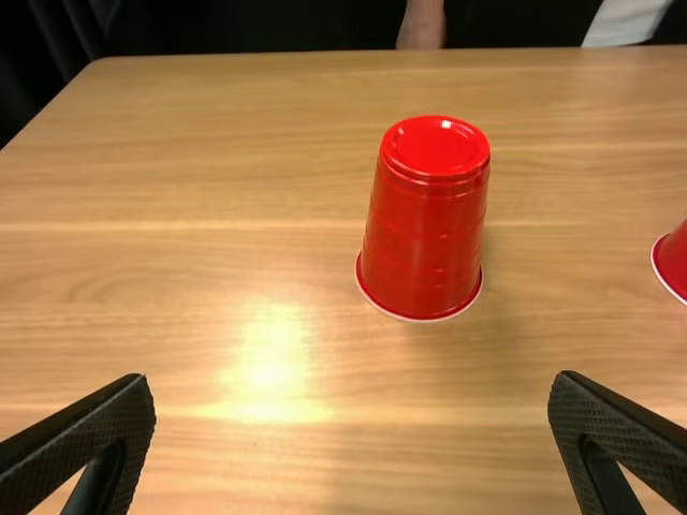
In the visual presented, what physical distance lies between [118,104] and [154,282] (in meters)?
0.31

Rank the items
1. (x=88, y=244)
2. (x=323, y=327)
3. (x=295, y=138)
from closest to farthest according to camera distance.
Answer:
(x=323, y=327)
(x=88, y=244)
(x=295, y=138)

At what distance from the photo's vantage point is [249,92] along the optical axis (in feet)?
1.69

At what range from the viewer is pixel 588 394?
0.237ft

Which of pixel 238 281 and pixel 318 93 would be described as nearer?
pixel 238 281

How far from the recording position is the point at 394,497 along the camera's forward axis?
8.53 inches

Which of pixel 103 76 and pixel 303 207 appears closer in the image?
pixel 303 207

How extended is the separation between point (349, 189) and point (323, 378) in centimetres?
18.5

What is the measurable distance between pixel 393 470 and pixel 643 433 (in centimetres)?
18.7

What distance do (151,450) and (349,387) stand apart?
11.8cm

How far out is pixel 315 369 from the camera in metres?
0.27

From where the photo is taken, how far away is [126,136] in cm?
45.8

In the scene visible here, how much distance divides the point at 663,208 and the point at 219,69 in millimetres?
533

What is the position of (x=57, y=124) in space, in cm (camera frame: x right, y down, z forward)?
(-33.6, -15.1, 48.1)

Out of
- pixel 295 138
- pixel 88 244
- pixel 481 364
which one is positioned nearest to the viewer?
pixel 481 364

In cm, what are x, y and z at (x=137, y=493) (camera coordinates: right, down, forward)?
(-11.2, 12.7, 22.2)

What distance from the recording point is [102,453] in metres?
0.07

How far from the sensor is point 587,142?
1.388ft

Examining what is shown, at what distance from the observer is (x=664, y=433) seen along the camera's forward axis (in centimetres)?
6.1

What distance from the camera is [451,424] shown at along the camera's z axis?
241 millimetres

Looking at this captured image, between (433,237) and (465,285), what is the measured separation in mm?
56

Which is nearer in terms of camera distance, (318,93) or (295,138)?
(295,138)

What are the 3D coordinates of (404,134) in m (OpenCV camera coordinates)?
(0.034, -0.072, 0.248)
